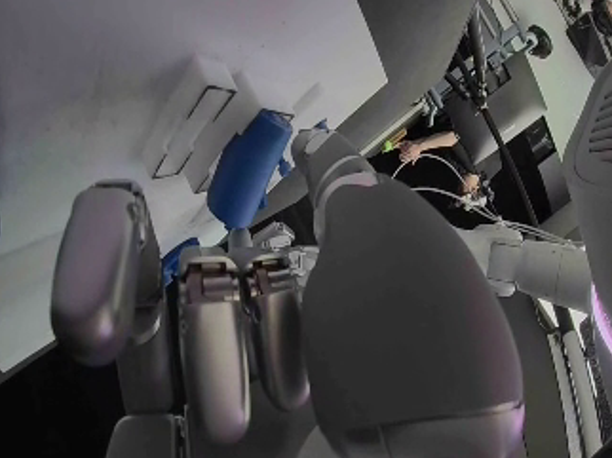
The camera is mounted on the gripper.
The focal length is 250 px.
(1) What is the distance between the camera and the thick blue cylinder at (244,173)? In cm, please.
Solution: Depth: 13.8 centimeters.
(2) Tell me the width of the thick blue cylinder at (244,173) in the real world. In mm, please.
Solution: Around 28 millimeters, I'd say.
